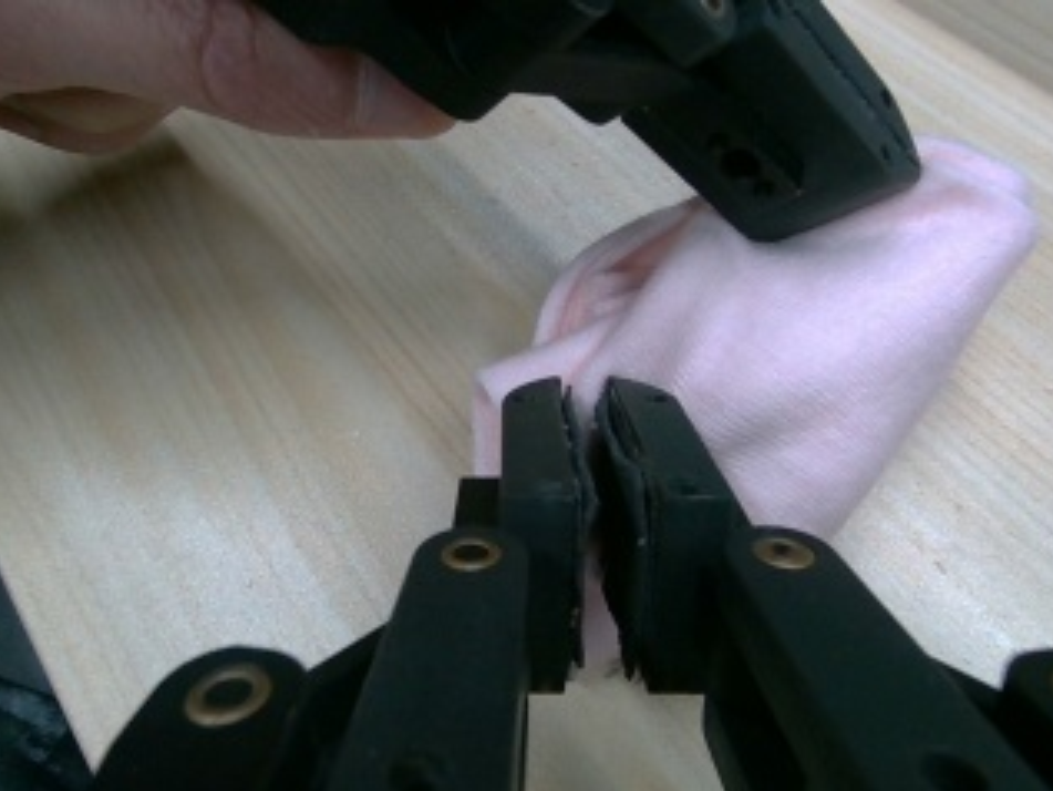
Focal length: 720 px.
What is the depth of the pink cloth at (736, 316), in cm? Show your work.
Physical span: about 4.8 cm
Endpoints: (617, 233), (904, 433)
Apparent span = sqrt((904 - 617)^2 + (433 - 233)^2) = 350 px
Depth = focal length * physical span / apparent span = 720 * 4.8 / 350 = 9.9 cm
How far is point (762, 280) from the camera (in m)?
0.09
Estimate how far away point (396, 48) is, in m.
0.07
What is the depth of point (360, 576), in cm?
12.0
